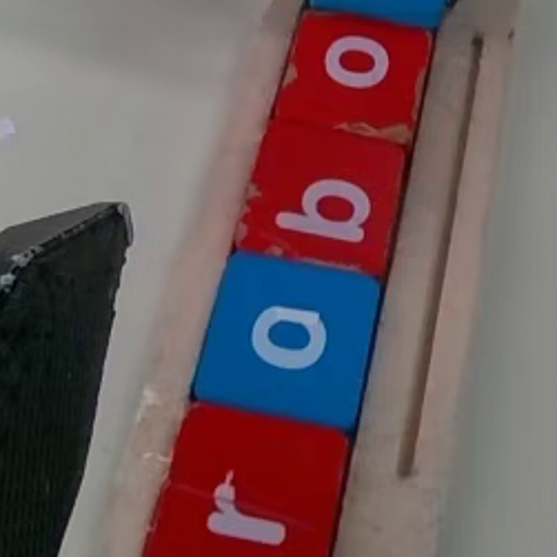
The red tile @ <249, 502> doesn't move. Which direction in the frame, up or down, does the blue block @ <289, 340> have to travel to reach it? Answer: Down
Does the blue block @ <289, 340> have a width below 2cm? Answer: No
